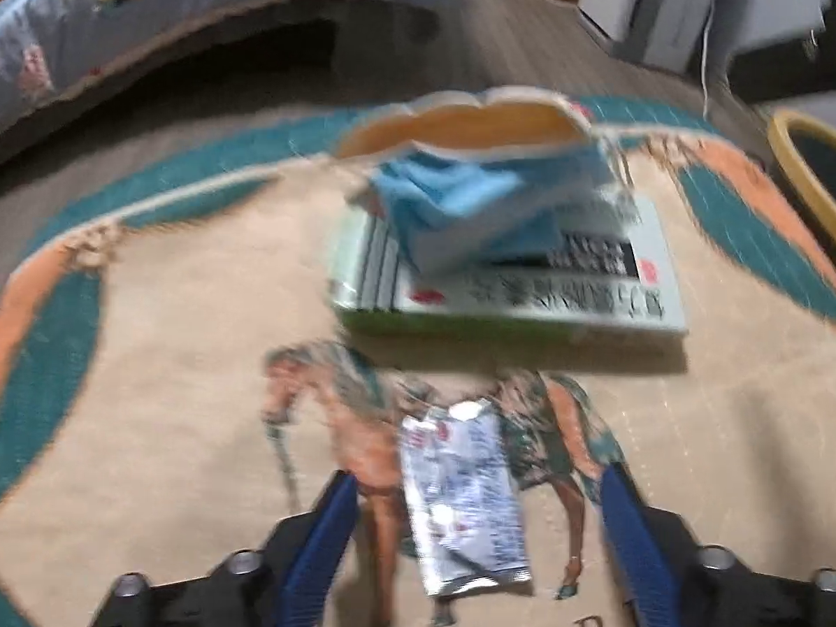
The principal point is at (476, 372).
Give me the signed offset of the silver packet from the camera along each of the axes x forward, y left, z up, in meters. (0.121, 0.004, -0.044)
